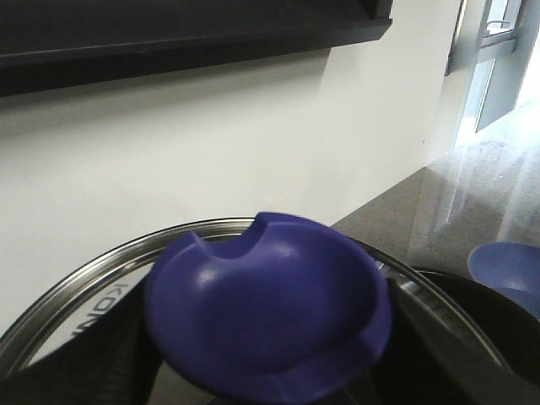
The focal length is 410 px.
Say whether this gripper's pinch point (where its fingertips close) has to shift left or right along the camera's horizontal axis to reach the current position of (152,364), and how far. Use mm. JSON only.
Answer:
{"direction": "left", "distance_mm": 28}

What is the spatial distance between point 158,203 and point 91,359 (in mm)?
339

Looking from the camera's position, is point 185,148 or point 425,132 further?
point 425,132

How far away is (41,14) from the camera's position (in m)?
0.24

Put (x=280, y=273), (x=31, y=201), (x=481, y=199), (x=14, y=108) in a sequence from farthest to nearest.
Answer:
(x=481, y=199) > (x=31, y=201) > (x=14, y=108) > (x=280, y=273)

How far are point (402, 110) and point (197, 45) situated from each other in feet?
1.70

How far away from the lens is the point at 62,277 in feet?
1.17

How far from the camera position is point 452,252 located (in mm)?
628

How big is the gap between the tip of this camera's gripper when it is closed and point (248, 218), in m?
0.08

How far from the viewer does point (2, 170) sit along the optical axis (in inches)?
11.54

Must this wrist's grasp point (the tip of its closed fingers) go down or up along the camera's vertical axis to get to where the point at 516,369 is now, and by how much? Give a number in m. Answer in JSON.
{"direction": "down", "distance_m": 0.116}

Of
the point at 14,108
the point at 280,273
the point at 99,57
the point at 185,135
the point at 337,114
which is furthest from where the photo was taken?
the point at 337,114

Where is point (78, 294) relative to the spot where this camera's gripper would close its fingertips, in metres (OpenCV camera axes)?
(-0.074, 0.009, 0.047)

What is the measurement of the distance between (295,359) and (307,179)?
497mm

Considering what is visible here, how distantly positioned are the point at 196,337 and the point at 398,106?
68.4 cm

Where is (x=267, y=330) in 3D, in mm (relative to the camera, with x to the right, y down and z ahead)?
(-1, 33, 95)

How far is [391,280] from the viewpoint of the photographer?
11.7 centimetres

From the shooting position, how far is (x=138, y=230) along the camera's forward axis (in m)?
0.40

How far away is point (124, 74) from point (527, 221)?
70.3 cm

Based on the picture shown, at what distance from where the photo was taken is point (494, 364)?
0.08 m

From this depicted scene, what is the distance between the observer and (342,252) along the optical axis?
0.11 m

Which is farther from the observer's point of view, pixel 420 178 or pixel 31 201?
pixel 420 178

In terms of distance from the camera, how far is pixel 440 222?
2.302 feet

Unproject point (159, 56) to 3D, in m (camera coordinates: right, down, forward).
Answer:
(-0.074, -0.085, 0.277)

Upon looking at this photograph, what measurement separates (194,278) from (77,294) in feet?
0.28

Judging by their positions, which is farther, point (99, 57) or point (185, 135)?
point (185, 135)

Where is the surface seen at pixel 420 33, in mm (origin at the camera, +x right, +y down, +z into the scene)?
(241, -245, 674)
